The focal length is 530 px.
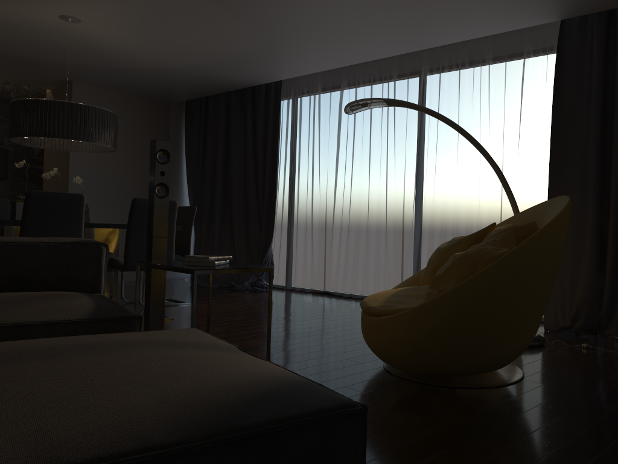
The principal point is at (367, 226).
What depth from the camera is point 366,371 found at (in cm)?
289

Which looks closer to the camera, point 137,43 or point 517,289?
point 517,289

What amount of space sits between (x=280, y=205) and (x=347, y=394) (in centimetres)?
458

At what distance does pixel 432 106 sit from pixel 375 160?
0.88 m

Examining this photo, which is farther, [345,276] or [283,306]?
[345,276]

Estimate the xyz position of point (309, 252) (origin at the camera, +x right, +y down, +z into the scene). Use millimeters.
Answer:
(-702, 319, 6481)

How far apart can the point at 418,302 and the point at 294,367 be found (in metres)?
0.81

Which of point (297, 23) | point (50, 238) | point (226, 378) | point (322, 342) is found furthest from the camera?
point (297, 23)

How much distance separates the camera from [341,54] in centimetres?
523

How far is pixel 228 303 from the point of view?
17.5 ft

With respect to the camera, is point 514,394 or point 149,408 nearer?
point 149,408

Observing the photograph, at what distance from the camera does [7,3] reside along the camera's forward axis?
14.0ft

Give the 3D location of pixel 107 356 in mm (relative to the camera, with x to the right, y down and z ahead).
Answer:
(-618, 308, 1259)

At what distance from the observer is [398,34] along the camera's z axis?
4.66 metres

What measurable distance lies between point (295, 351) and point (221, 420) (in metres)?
2.36

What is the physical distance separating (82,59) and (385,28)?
11.1 ft

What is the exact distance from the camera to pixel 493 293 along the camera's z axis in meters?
2.31

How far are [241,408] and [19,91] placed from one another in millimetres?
7577

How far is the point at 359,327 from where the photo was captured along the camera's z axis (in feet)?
13.9

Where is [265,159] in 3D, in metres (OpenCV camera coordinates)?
(-1.30, -0.85, 6.79)

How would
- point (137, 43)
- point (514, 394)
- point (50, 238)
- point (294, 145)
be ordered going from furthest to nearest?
point (294, 145), point (137, 43), point (50, 238), point (514, 394)

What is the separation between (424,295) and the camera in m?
2.81

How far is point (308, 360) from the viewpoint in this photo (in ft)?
10.1
